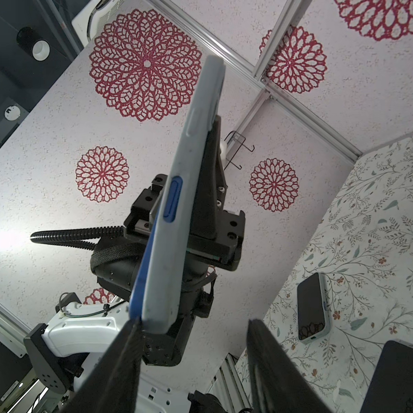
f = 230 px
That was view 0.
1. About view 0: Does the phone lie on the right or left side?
Right
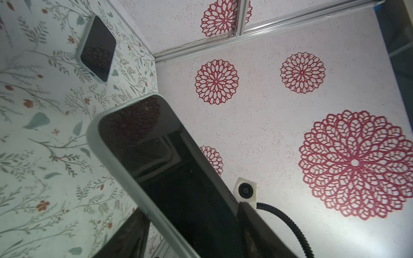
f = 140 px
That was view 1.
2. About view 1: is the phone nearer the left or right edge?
Left
